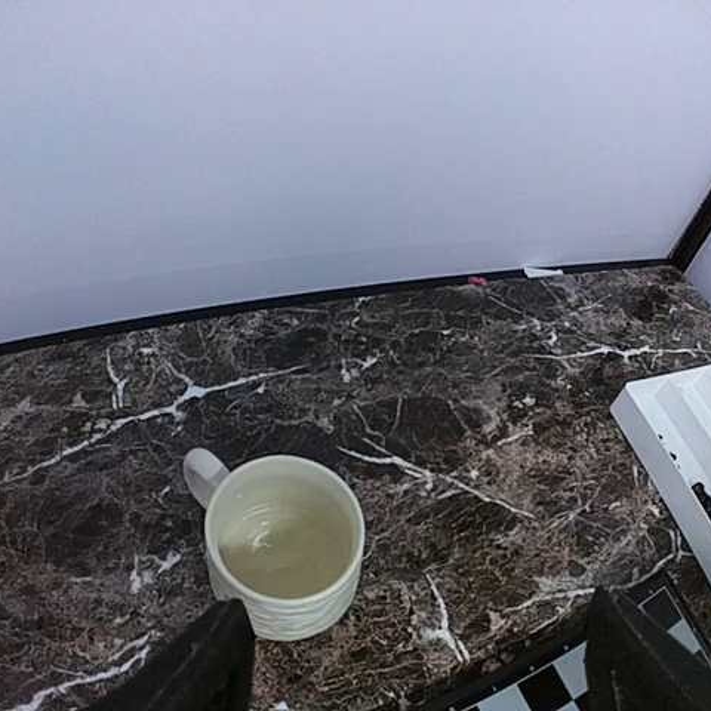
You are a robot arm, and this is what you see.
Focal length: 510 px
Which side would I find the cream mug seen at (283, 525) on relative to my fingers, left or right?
left
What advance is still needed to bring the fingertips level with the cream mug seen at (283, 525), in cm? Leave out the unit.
18.6
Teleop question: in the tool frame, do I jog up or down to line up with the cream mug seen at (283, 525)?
down
